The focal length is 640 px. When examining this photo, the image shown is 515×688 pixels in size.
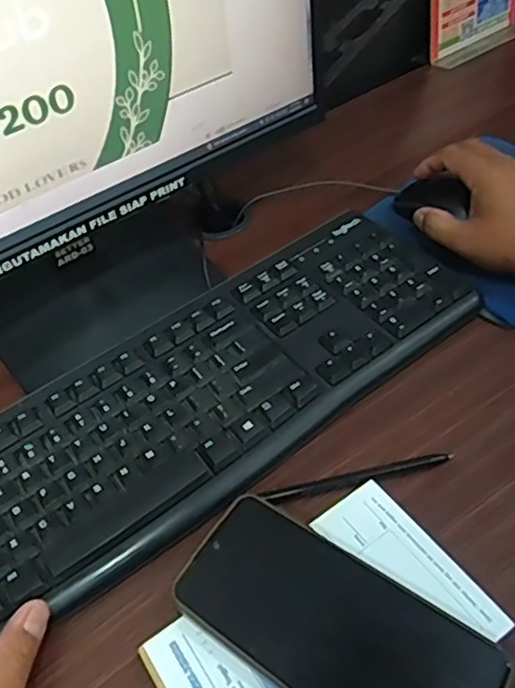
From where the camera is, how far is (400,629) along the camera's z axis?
1.114 feet

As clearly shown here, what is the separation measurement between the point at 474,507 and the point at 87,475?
0.239 metres

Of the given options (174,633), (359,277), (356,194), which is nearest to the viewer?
(174,633)

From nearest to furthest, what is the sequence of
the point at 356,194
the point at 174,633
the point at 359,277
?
the point at 174,633
the point at 359,277
the point at 356,194

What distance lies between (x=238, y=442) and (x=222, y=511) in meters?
0.046

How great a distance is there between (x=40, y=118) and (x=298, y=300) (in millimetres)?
228

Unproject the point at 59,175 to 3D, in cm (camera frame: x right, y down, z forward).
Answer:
(-14.4, -12.3, 45.0)

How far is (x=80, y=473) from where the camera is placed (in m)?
0.412

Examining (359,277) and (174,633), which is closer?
(174,633)

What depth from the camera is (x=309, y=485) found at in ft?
1.350

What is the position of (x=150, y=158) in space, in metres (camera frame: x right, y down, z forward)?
(-0.085, -0.146, 0.489)

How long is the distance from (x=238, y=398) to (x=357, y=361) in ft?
0.289

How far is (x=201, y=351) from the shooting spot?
0.471 meters

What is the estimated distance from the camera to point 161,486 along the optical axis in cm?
40.4

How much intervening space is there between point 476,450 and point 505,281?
152 mm

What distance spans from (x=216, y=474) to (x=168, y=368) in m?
0.092

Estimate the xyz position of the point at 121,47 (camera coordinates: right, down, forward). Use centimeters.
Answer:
(-9.4, -20.5, 42.6)

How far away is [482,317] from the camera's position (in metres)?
0.494

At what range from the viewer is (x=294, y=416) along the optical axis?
1.420 ft

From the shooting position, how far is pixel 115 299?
1.752 feet

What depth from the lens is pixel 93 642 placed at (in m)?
0.363
